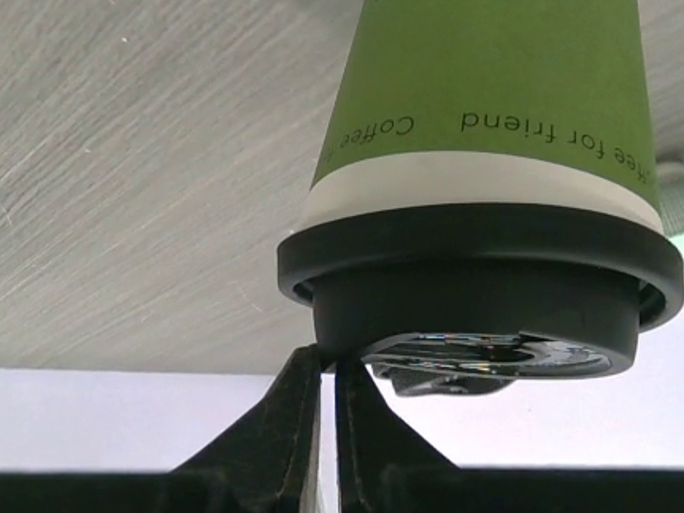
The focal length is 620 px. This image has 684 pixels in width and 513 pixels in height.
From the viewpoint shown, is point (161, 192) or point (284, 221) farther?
point (284, 221)

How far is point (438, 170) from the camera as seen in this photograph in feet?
0.368

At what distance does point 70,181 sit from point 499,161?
0.258 m

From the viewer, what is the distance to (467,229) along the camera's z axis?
4.09 inches

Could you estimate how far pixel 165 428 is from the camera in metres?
0.755

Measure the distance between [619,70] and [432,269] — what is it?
0.057m

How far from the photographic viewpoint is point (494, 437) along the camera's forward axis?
29.98 inches

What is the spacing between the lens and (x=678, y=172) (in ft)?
1.348

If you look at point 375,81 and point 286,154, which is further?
point 286,154

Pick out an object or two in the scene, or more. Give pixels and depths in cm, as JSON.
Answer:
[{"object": "cup", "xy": [502, 89], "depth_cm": 11.5}]

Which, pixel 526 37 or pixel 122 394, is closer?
pixel 526 37

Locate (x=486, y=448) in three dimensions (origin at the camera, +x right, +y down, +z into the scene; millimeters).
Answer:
(179, 239, 765)

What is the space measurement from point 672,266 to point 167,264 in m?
0.375

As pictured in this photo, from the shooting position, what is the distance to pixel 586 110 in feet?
0.377

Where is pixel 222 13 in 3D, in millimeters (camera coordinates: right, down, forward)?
(-42, -85, 221)

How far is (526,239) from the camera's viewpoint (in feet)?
0.334

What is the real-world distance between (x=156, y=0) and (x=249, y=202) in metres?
0.168

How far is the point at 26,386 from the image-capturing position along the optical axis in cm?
63.2
